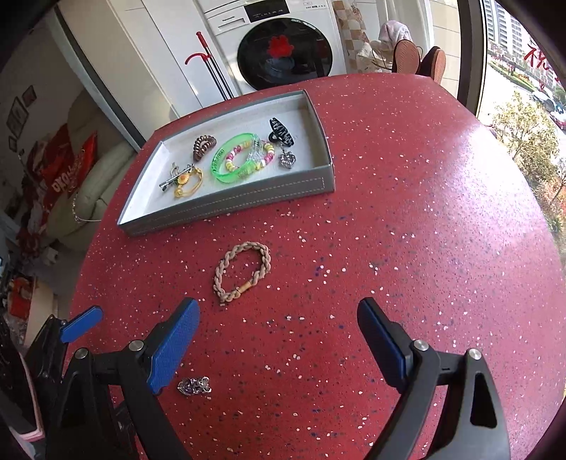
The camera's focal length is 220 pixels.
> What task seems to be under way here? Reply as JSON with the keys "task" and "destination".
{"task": "sorting small accessories", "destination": "grey box with a white inside"}
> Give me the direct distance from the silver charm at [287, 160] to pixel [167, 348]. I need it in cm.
22.7 centimeters
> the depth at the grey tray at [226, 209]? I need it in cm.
23.2 centimeters
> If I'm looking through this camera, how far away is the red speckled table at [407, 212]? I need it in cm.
17.8 centimeters
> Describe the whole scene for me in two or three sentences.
A rounded red table with speckles fills most of the view, with black gripper fingers coming in from the bottom. A shallow grey box on the table holds bracelets and small trinkets, while a braided band and a silver trinket lie outside it. Behind the table are a white front-loading washing machine and a green sofa, and a window on the right looks out on trees and buildings.
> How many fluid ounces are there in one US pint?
16 US fluid ounces
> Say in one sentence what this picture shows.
A gripper reaches over a red speckled table that holds a braided band, a small silver trinket and a shallow grey box of bracelets and other small accessories.
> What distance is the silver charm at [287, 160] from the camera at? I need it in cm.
24.3 centimeters
